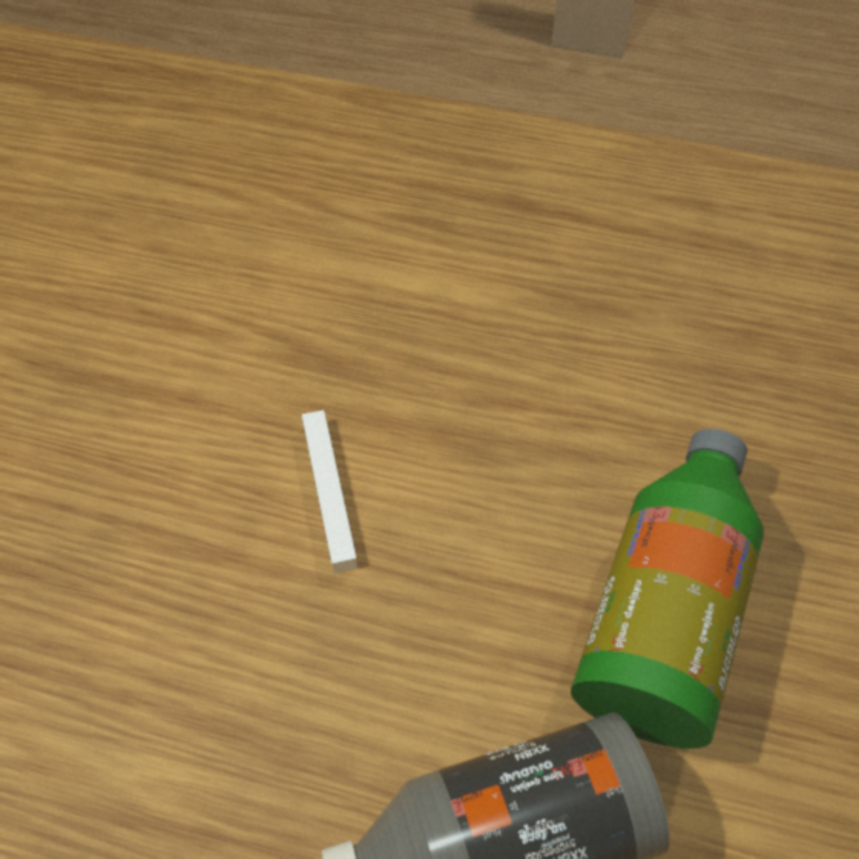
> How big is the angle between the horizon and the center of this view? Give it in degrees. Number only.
58
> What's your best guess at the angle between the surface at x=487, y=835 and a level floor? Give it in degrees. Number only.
9
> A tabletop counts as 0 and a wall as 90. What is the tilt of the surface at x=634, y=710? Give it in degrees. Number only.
90
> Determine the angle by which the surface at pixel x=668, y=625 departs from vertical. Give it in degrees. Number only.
86
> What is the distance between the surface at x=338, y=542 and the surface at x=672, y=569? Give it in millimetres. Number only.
175
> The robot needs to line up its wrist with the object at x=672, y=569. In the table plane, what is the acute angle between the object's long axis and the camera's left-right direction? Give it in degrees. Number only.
68
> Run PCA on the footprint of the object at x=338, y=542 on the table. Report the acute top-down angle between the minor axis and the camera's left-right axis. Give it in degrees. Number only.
13
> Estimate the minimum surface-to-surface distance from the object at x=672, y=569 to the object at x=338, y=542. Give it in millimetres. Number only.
127
